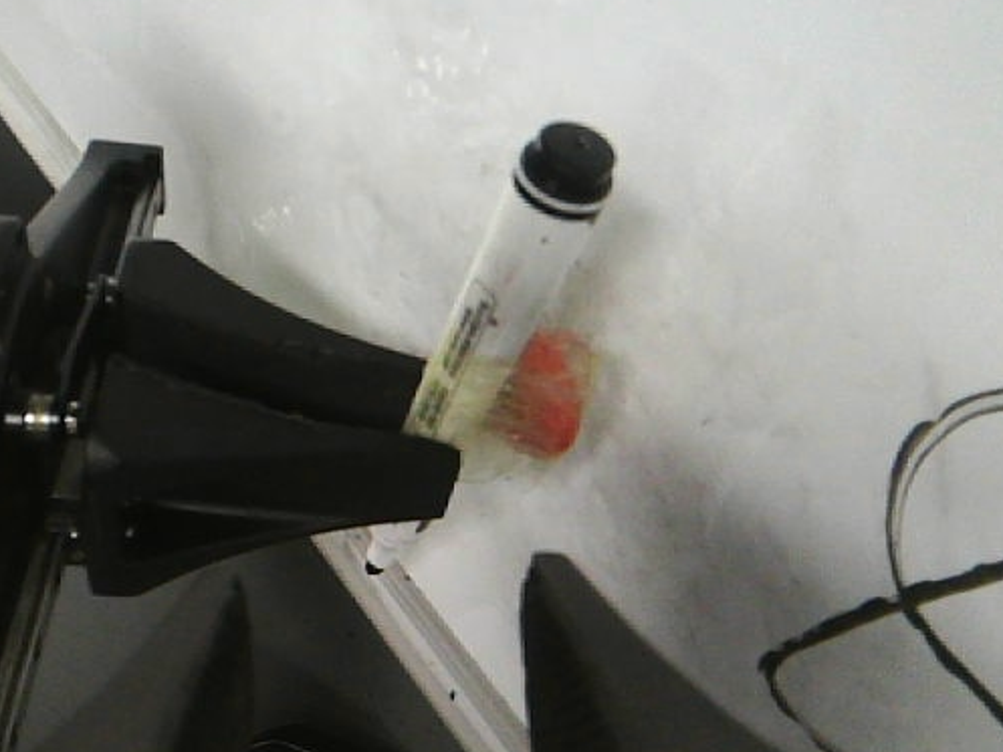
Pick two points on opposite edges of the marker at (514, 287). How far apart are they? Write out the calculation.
Physical size ≈ 1.6 cm
Opposite edges: (471, 268), (550, 304)
Size in the image = √((550 - 471)² + (304 - 268)²) = 87 px
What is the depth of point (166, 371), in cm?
20.4
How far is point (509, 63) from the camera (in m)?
0.22
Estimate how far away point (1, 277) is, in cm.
17.6
